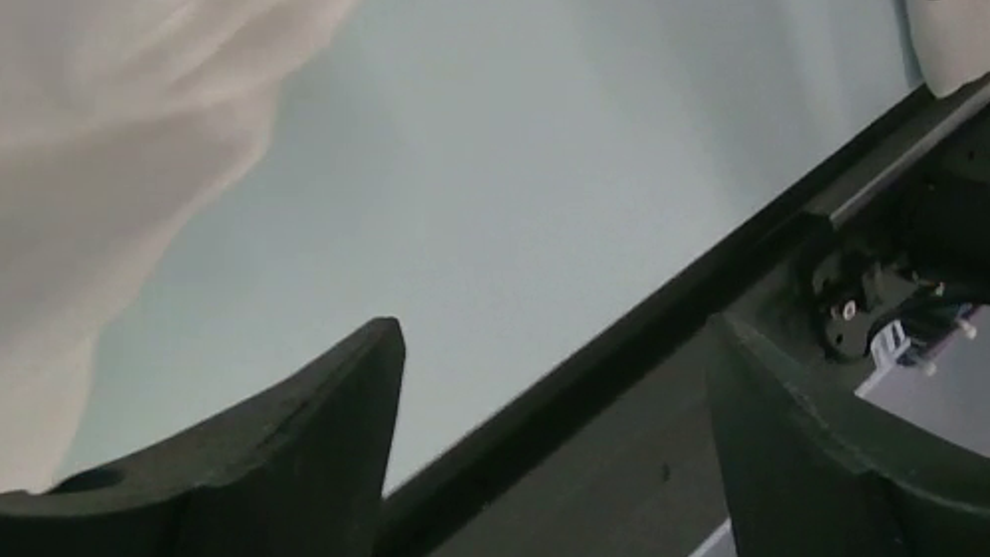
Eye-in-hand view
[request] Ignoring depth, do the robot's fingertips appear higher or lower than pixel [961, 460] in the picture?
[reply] higher
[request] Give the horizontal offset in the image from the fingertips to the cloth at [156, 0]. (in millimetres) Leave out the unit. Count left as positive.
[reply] +117
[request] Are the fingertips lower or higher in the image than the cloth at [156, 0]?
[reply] lower
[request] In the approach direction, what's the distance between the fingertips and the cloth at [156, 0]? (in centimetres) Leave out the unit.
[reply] 12.0
